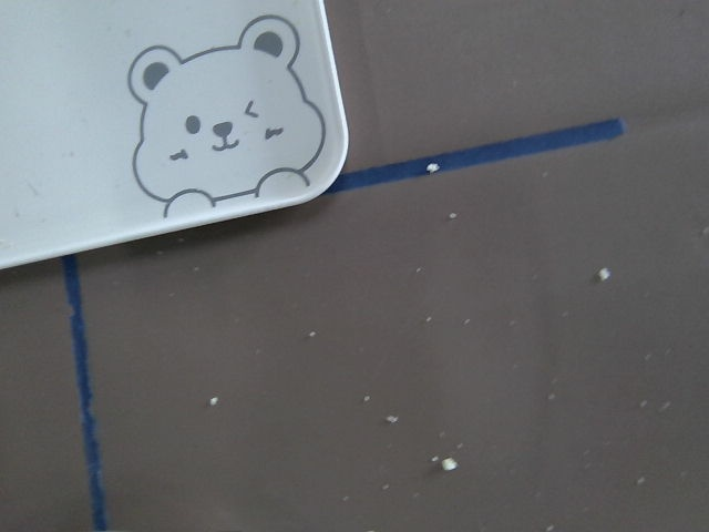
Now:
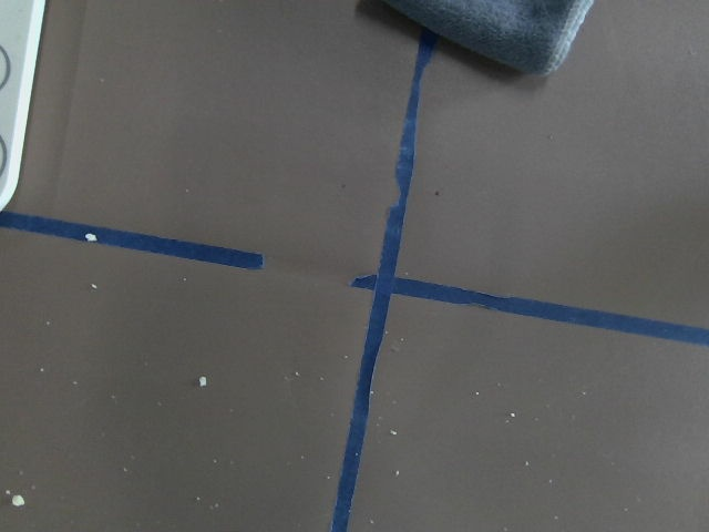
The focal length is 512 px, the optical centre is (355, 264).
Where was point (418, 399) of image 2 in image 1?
out of view
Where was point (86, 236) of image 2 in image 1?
[428, 168]
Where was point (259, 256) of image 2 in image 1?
[617, 121]
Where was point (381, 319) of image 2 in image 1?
out of view
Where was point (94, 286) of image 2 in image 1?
[453, 215]
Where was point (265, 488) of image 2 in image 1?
out of view
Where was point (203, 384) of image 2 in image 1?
[604, 277]
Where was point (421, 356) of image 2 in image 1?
out of view
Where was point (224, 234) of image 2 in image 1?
[570, 114]
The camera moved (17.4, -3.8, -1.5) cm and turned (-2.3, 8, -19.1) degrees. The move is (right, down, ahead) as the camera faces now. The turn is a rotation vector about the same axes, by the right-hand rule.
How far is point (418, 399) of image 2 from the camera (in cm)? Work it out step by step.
Same point in image 1: out of view, so can't triangulate
Estimated depth ≈ 30.0 cm
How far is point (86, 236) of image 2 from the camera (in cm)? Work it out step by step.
Same point in image 1: (428, 168)
Lens distortion: small
Without the rotation = (428, 168) rotated by (2.3, -8, 19.1) degrees = (388, 166)
Parallax in x = 388 - 86 = 302 px
Pixels from centre = 388 - 355 = 33 px
Depth = (focal length · move right - pixels from centre · move ahead) / parallax = (512 · 17.4 - 33 · (-1.5)) / 302 = (8908.8 - (-49.5)) / 302 = 8958.3 / 302 = 29.7 cm
